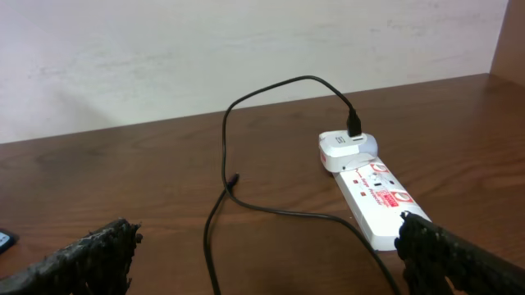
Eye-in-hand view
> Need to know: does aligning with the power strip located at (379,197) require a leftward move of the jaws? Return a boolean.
False
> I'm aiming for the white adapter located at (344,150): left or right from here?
To center on the white adapter located at (344,150), the arm must translate right.
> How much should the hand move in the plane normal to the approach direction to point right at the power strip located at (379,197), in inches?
The sideways and vertical offset from the gripper's axis to the power strip located at (379,197) is 5.0 inches to the right and 3.8 inches down.
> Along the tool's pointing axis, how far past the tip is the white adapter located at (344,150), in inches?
Looking down the gripper's axis, the fingertips are behind the white adapter located at (344,150) by 8.9 inches.
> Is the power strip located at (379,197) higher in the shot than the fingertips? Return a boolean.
True.
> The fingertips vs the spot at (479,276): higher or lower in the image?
In the image, the fingertips appear higher than the spot at (479,276).
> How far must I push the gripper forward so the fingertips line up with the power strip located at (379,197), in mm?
In the pointing direction, the distance still to close between the jaws and the power strip located at (379,197) is 164 millimetres.
